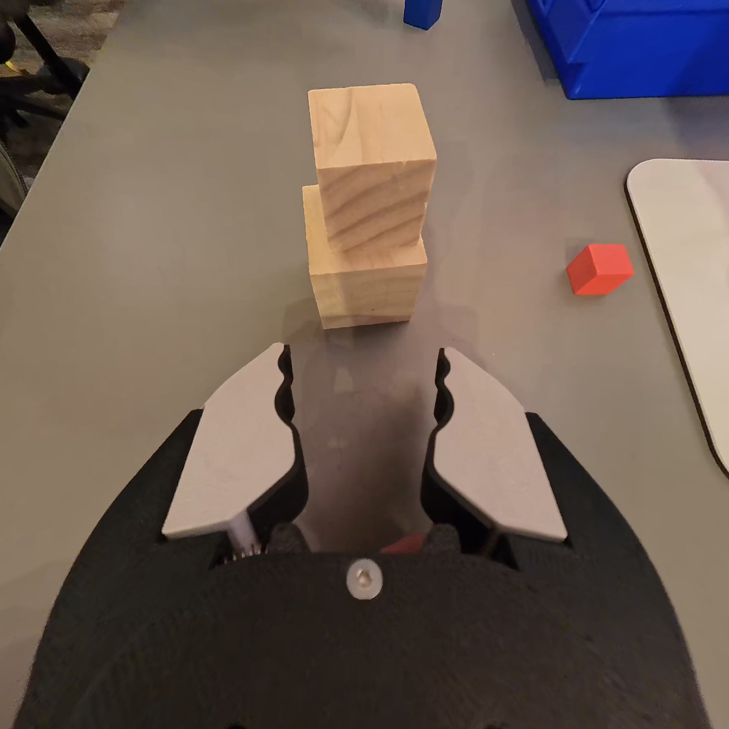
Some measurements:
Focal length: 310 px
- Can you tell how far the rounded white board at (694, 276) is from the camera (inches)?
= 7.2
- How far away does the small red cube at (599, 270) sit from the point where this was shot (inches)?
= 6.5
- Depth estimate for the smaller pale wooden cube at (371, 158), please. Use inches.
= 3.8
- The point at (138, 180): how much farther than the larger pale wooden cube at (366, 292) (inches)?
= 2.7
